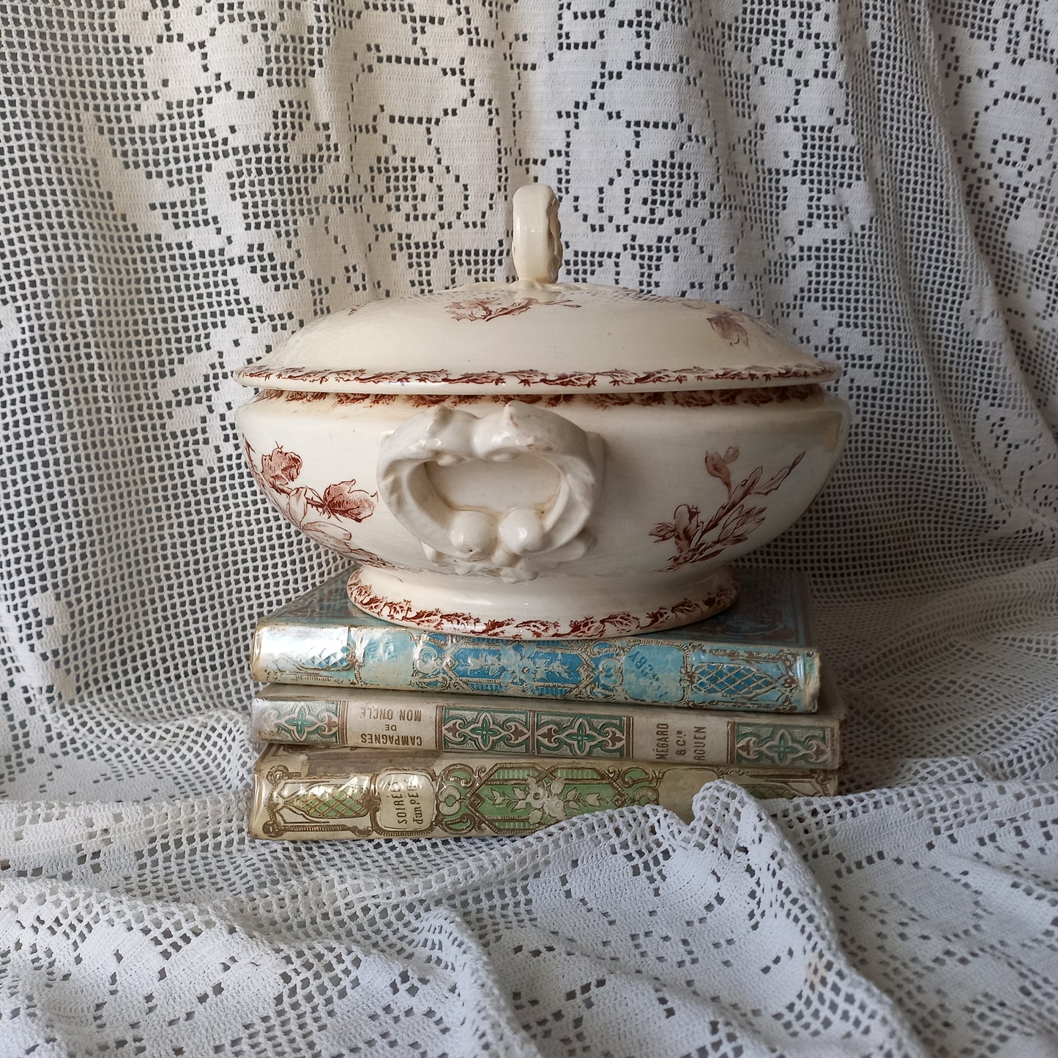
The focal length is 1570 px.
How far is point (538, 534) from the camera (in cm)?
54.8
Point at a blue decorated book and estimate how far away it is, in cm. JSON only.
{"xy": [572, 671], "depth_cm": 59.4}
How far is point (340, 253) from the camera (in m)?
0.763
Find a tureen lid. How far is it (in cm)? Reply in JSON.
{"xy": [535, 337], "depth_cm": 56.1}
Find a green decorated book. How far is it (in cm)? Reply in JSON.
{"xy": [546, 729], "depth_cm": 59.4}
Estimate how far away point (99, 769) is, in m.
0.691
